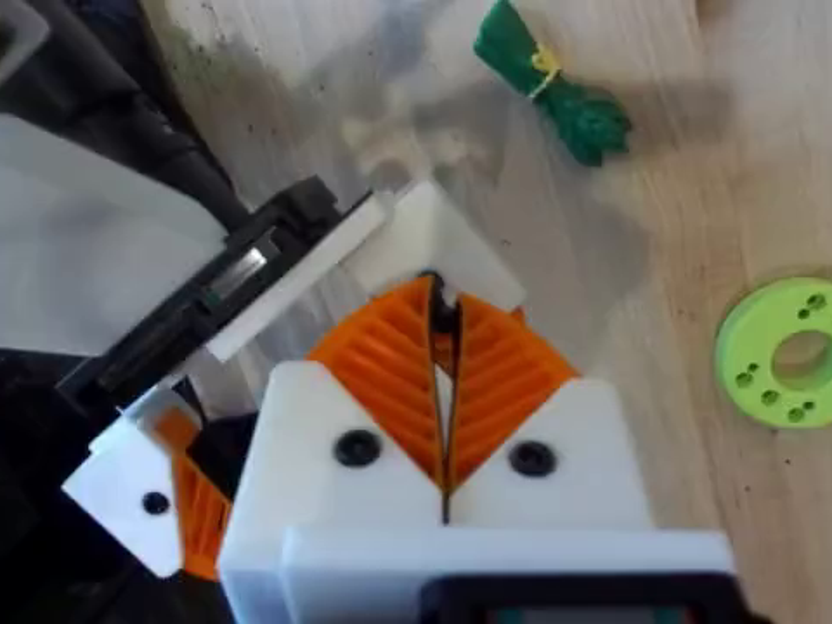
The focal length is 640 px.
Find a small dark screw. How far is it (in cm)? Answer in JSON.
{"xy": [357, 449], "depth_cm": 13.7}
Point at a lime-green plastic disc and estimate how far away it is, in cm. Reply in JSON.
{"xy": [805, 399], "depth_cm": 36.8}
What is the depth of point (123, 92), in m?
0.202
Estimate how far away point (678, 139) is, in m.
0.356
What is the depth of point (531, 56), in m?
0.329
